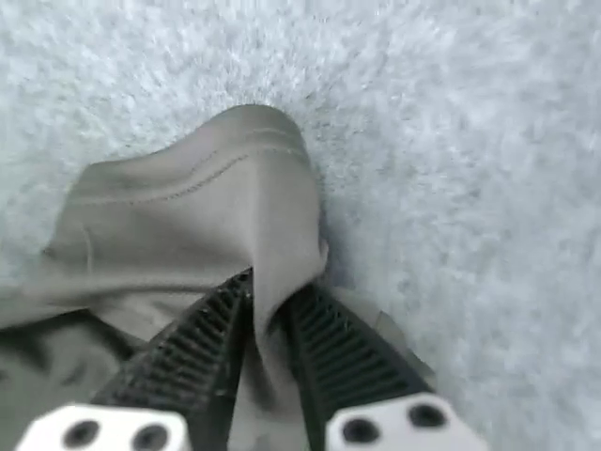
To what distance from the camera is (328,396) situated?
8.6 centimetres

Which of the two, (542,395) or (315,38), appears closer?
(315,38)

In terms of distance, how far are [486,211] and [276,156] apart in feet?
0.27

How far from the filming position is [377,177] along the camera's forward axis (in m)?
0.15

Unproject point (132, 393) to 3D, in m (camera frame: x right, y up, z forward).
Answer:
(-0.032, -0.034, 0.083)

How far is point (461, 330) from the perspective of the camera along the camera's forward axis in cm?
16.8

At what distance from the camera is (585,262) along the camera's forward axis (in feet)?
0.53

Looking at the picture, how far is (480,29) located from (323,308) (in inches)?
4.18

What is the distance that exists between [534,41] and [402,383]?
4.83 inches

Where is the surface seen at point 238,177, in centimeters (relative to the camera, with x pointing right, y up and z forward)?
(-1.8, 1.3, 13.5)

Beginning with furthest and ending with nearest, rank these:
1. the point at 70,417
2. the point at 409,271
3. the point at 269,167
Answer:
the point at 409,271, the point at 269,167, the point at 70,417

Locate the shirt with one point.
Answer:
[207, 207]

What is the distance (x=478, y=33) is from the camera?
0.467ft

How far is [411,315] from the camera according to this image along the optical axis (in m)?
0.17

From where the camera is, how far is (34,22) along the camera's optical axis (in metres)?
0.14

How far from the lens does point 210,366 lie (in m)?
0.09

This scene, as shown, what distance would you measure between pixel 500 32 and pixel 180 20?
106 millimetres

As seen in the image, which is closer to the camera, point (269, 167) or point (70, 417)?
point (70, 417)
